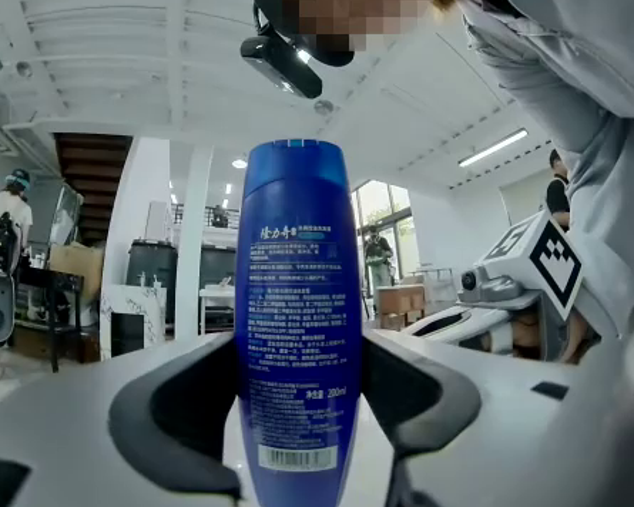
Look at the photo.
1. From the camera, how far is the bottle at pixel (298, 352), in m?
0.094 metres
2. Compared with the spot at (231, 143), is the spot at (329, 81) closer to the camera? Answer yes or no.
yes
3. Tell me the distance between the camera and the spot at (426, 295). Measure in m.
5.108 metres
4. Depth of the spot at (349, 83) from the viewer, in m?
1.860 metres
